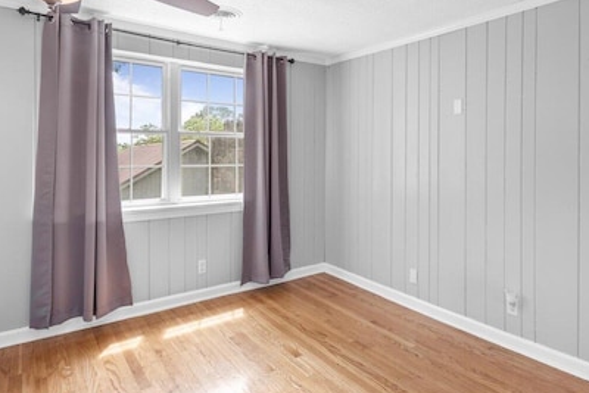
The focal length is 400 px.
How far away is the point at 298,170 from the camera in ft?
14.0

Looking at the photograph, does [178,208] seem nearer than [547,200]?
No

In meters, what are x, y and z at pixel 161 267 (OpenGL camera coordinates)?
(-1.15, -0.60, -3.57)

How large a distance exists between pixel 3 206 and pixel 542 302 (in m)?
3.74

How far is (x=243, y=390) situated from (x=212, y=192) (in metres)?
1.98

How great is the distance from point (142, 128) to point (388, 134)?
2223 millimetres

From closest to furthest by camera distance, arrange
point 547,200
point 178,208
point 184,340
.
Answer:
point 547,200, point 184,340, point 178,208

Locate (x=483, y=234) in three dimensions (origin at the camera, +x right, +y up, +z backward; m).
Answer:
(1.44, -0.28, -2.96)

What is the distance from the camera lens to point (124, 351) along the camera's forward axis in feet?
9.49

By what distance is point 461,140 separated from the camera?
120 inches

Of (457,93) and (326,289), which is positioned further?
(326,289)

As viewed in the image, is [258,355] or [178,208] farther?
[178,208]

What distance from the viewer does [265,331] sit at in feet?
10.3

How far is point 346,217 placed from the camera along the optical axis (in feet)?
14.1

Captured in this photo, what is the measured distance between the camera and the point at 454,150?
3.11 metres

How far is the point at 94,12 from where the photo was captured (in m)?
2.98

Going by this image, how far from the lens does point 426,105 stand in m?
3.31

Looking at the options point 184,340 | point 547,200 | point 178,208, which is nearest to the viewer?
point 547,200

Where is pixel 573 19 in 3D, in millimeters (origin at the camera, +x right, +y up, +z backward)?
(1754, 1110, -2308)

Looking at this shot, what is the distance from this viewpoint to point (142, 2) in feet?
8.99

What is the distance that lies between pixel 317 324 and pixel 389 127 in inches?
73.8

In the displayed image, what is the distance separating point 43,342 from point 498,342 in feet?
10.7

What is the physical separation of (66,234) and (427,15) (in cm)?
313
